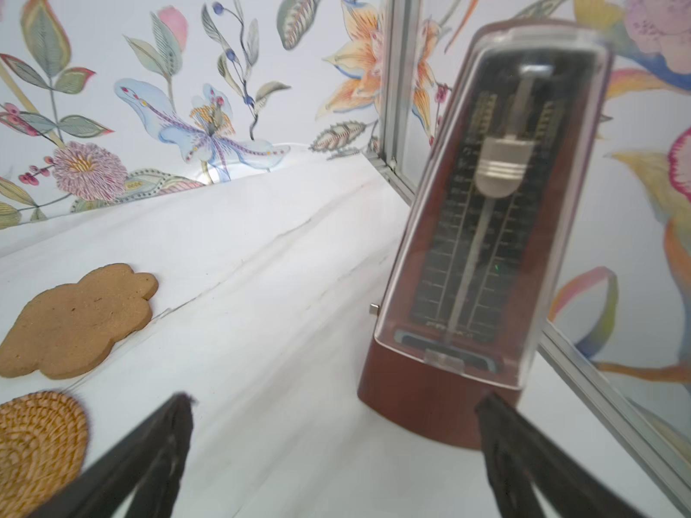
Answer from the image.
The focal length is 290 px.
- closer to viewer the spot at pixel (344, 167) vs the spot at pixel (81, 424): The spot at pixel (81, 424)
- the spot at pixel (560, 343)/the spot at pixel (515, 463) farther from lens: The spot at pixel (560, 343)
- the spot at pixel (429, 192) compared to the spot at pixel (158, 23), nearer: The spot at pixel (429, 192)
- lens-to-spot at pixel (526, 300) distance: 14 centimetres
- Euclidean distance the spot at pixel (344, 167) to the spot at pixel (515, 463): 42 centimetres
